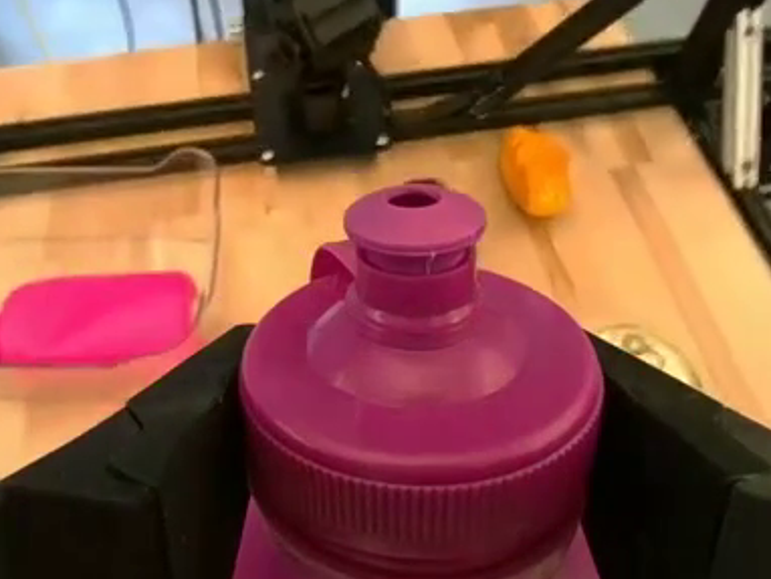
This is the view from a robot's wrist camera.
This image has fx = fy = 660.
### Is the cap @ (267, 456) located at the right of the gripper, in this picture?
nope

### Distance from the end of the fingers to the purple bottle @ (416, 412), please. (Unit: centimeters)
2.0

